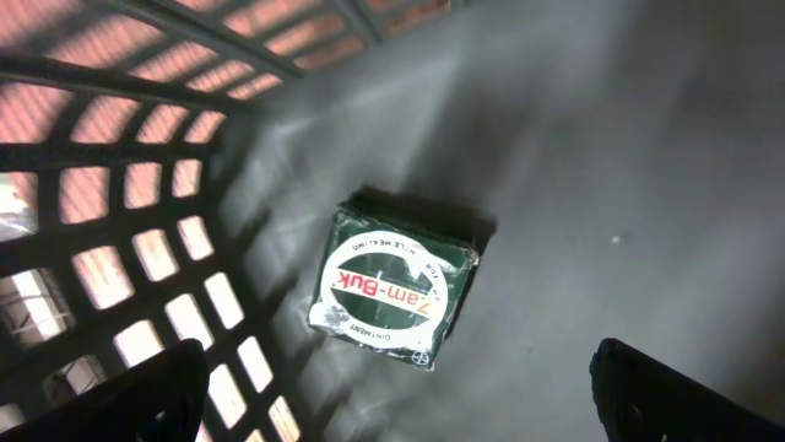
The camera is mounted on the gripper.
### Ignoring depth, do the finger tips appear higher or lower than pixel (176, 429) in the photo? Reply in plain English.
In the photo, the finger tips appear higher than pixel (176, 429).

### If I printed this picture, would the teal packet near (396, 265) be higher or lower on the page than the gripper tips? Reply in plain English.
The teal packet near (396, 265) is higher in the picture.

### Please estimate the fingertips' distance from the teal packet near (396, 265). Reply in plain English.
That's about 7.7 cm.

